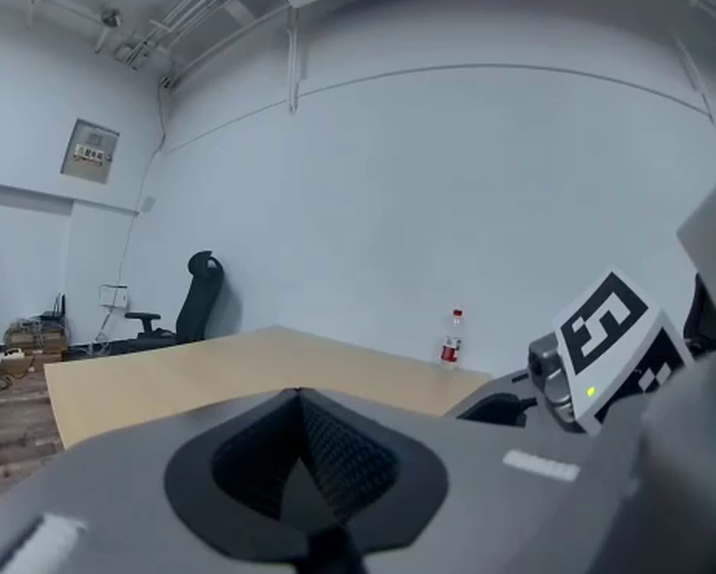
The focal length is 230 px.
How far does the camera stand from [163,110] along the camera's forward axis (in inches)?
66.40

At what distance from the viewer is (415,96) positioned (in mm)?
1023

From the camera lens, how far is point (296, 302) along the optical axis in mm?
1183

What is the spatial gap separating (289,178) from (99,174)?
213.6cm

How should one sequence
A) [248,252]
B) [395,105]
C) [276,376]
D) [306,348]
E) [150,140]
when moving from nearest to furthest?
[276,376], [306,348], [395,105], [248,252], [150,140]

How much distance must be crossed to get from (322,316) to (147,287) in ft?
6.29

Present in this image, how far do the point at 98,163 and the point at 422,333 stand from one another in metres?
3.09

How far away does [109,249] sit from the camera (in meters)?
1.51

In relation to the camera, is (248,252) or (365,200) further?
(248,252)

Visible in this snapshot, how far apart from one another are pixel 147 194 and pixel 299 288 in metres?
2.26

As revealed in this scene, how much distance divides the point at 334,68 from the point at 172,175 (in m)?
1.75

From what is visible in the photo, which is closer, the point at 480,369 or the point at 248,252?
the point at 480,369

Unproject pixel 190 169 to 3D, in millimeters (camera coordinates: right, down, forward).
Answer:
(-1397, -1037, 1528)

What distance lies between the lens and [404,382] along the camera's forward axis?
72.8 cm

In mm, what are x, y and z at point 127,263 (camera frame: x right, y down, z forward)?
(-2462, -238, 1740)

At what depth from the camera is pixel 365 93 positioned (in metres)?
1.10

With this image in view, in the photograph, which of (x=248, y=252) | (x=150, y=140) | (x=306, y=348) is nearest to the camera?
(x=306, y=348)

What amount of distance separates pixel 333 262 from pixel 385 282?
0.899ft

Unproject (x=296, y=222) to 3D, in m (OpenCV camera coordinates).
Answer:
(-0.327, -0.355, 1.198)

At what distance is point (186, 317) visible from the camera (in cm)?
122.2

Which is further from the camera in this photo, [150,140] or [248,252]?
[150,140]

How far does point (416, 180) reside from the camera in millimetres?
1025

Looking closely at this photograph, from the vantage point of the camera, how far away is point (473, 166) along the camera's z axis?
3.127ft
